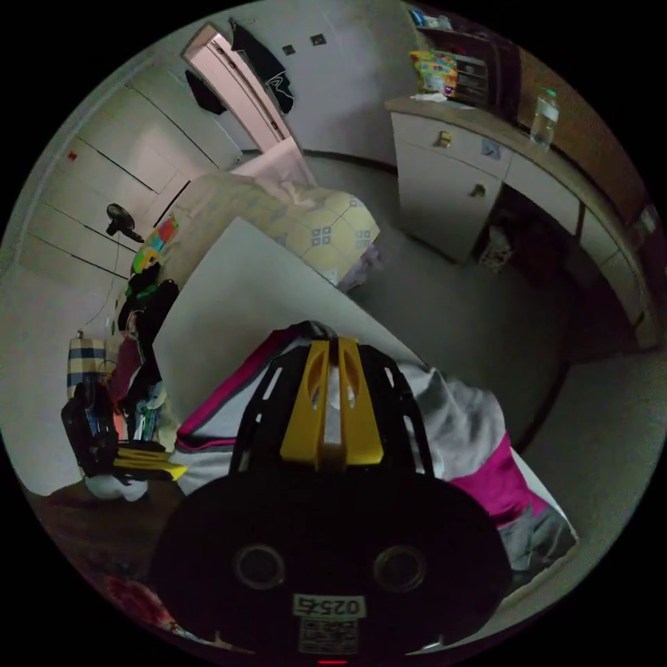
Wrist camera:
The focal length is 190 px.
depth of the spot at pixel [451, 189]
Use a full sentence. The camera is separated from the spot at pixel [451, 189] by 68.1 cm.
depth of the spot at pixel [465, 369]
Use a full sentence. The camera is separated from the spot at pixel [465, 369] by 108.5 cm.
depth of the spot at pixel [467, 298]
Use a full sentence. The camera is separated from the spot at pixel [467, 298] by 114.1 cm.
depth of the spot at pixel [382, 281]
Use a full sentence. The camera is separated from the spot at pixel [382, 281] by 129.1 cm.
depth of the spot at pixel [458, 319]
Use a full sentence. The camera is separated from the spot at pixel [458, 319] by 114.1 cm.
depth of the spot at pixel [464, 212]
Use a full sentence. The camera is separated from the spot at pixel [464, 212] by 75.1 cm.
